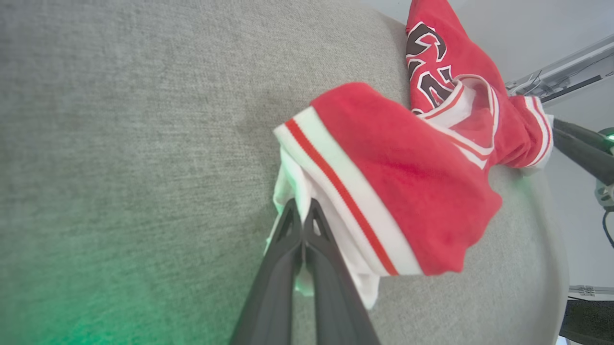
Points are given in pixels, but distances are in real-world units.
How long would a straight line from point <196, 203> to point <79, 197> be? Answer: Close to 38 millimeters.
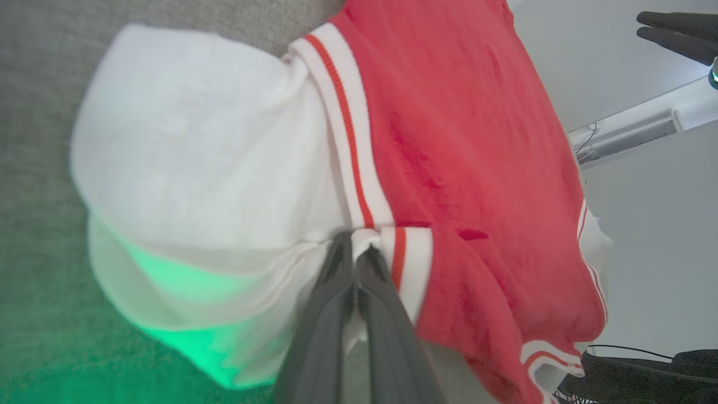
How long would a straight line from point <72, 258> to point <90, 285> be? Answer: Close to 7 millimeters.
